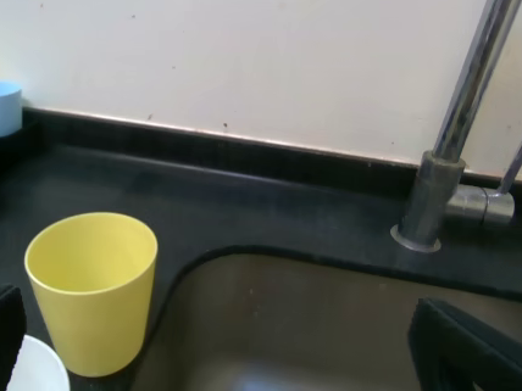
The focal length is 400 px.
If the faucet were slid straight up to the top edge of the photo, would it still be in the right half?
A) yes B) no
Answer:
A) yes
Setting something down next to the faucet but not between the yellow cup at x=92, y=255 and the faucet, which side of the faucet should it go, left or right?
A) right B) left
Answer:
A) right
For a narrow frame that holds only half the photo, right or left, which half should go in so the yellow cup is included?
A) right B) left
Answer:
B) left
